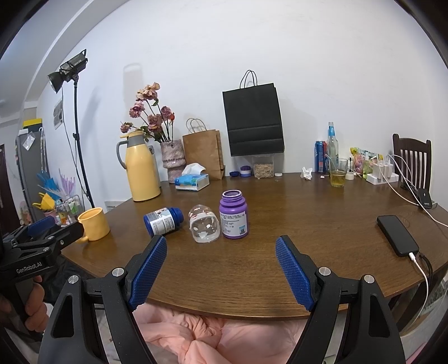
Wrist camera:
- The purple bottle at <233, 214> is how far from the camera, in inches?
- The camera sees the purple bottle at <233, 214> at a depth of 14.1 in.
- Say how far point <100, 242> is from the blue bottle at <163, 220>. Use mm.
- The distance separating point <100, 242> and the blue bottle at <163, 220> is roughly 229 mm.
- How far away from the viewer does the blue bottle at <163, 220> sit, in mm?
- Seen from the camera, the blue bottle at <163, 220> lies at a depth of 402 mm.
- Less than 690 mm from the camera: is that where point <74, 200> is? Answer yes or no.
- No
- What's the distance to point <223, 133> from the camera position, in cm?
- The camera is separated from point <223, 133> by 90.3 cm.
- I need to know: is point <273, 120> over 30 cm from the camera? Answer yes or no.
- Yes
